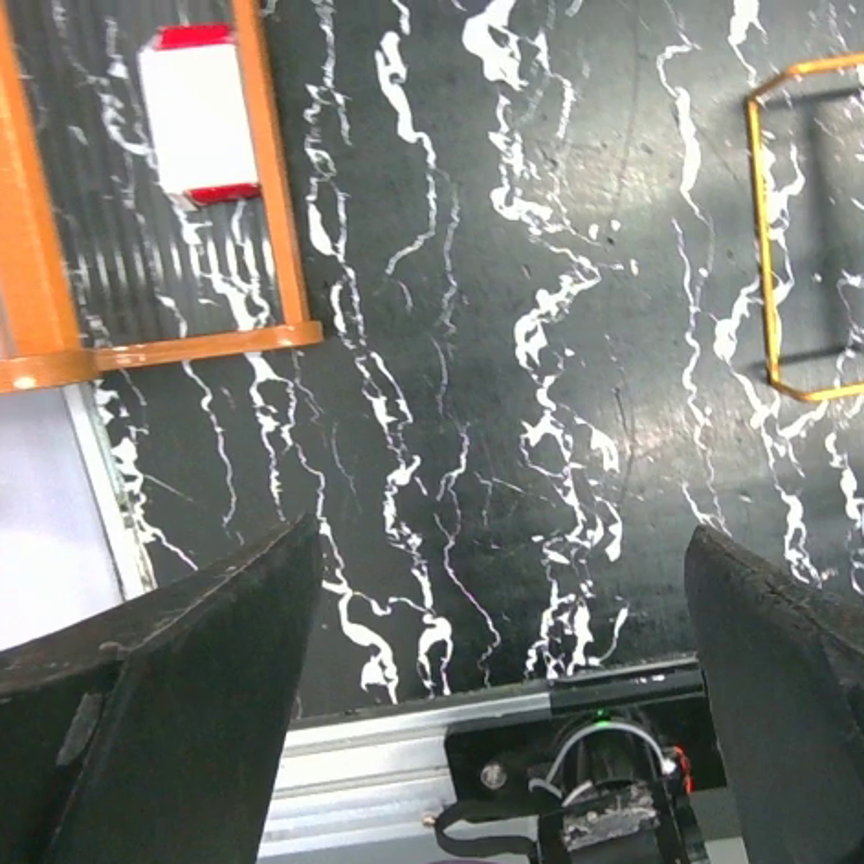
<question>How much farther forward along the approach axis is the red-and-white block than the fingertips? (in millimetres)</question>
<answer>about 273 mm</answer>
<question>How far across, left or right, is the red-and-white block from the jaws? (in millimetres)</question>
<answer>left: 153 mm</answer>
